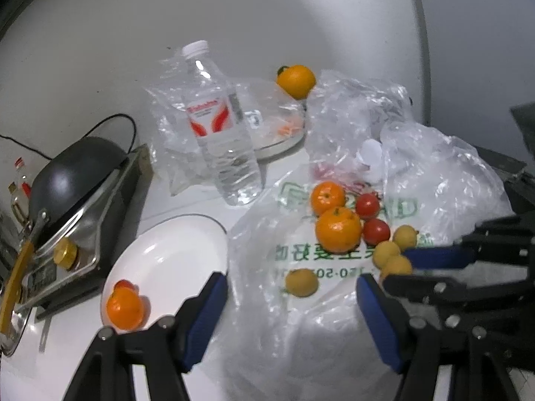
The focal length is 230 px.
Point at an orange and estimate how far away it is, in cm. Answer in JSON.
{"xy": [338, 228], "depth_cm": 20.0}
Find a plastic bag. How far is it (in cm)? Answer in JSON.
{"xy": [441, 189], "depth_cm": 21.3}
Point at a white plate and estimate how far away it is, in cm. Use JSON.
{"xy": [170, 261], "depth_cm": 24.8}
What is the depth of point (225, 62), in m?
0.471
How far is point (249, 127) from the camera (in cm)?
36.1
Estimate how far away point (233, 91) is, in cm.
24.1
